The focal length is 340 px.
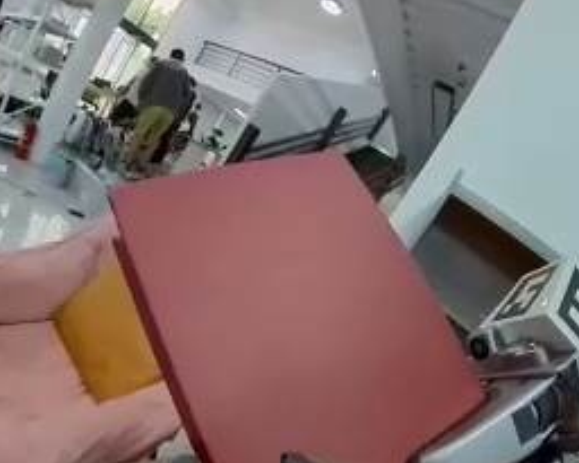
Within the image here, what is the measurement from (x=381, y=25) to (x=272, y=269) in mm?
3273

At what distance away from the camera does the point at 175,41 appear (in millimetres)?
5780

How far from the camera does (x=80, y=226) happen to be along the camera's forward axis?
2.486 m

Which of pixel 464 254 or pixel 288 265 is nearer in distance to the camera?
pixel 288 265

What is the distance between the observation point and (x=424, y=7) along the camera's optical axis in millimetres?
2506

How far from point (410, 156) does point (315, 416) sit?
18.856 ft

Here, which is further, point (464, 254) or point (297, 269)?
point (464, 254)

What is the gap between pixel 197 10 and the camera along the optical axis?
19.075 ft

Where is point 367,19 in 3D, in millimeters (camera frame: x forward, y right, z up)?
(2688, 662, 1755)

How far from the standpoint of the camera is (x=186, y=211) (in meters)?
0.182

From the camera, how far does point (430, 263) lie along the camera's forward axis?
857 millimetres

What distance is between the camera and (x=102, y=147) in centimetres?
407.4

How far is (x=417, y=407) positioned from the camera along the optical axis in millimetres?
177

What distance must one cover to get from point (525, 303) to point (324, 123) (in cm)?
594.8

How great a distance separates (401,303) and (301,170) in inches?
4.26

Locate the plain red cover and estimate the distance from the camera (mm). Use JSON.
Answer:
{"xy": [290, 317], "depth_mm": 174}

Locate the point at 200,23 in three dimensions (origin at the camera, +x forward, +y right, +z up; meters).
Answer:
(5.847, -1.522, 3.872)

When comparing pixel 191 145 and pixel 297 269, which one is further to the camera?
pixel 191 145
